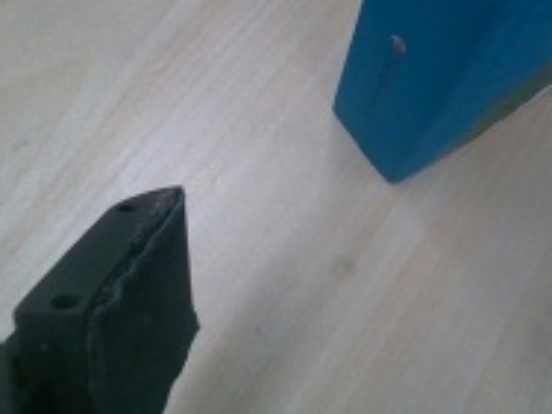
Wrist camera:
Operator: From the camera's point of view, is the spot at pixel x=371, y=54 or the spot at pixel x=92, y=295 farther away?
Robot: spot at pixel x=371, y=54
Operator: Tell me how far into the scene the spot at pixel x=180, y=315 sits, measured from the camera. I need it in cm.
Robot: 9.9
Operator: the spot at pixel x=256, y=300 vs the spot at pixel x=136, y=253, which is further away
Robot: spot at pixel x=256, y=300
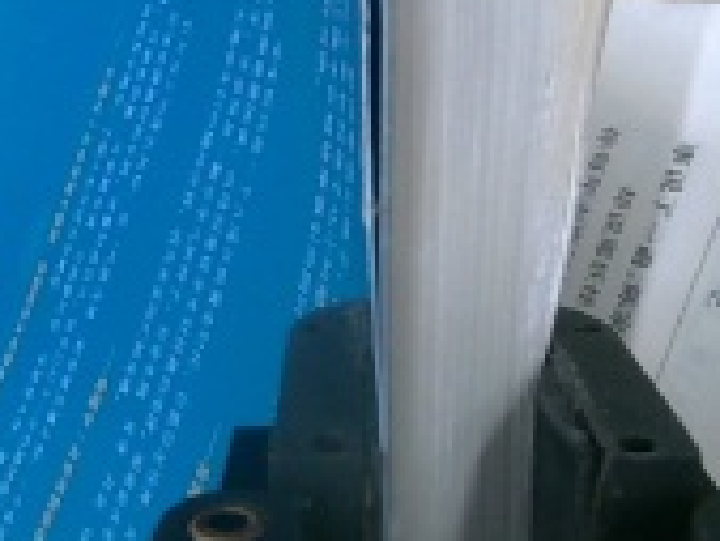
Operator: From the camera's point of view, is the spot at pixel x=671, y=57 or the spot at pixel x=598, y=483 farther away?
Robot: spot at pixel x=671, y=57
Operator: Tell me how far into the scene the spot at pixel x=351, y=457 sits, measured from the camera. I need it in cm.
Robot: 7.9
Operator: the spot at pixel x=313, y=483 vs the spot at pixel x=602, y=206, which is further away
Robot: spot at pixel x=602, y=206
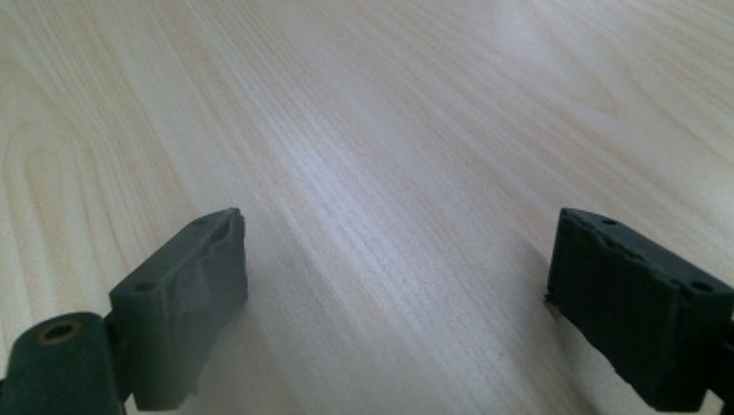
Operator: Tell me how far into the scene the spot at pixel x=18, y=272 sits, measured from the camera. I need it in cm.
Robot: 10.4
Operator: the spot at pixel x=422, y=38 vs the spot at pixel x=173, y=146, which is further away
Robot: spot at pixel x=422, y=38
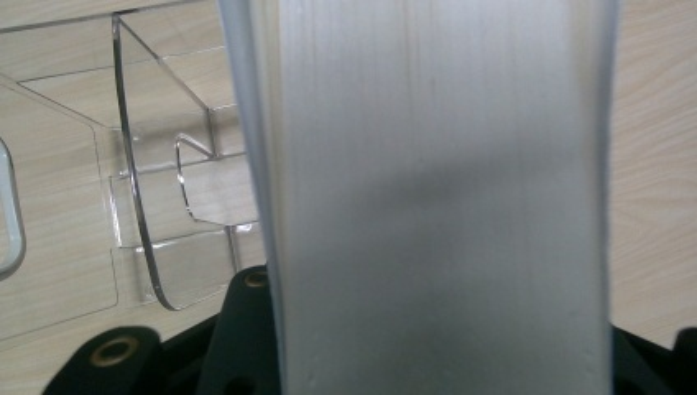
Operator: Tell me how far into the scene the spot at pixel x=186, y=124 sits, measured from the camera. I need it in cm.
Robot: 28.2
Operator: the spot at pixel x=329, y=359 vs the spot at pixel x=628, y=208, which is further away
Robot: spot at pixel x=628, y=208
